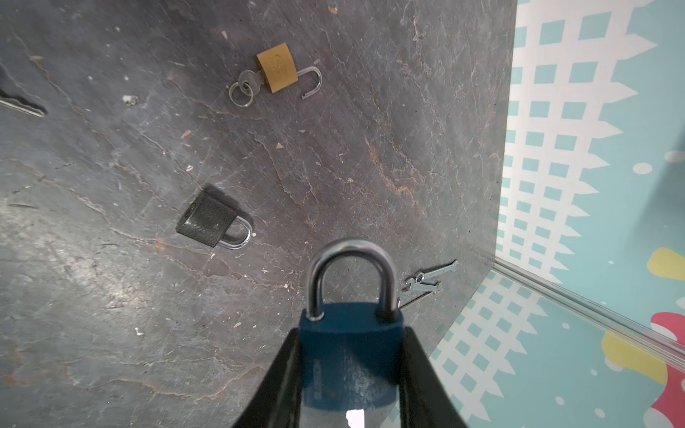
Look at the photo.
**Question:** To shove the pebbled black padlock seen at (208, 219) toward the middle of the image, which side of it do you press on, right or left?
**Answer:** left

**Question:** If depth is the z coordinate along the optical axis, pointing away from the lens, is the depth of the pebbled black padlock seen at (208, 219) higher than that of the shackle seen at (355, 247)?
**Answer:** yes

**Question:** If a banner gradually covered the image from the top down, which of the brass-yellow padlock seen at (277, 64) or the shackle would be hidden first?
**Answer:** the brass-yellow padlock

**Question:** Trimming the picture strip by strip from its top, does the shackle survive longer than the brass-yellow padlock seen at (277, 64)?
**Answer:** yes

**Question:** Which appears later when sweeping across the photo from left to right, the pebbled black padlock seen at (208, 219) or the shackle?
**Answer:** the shackle

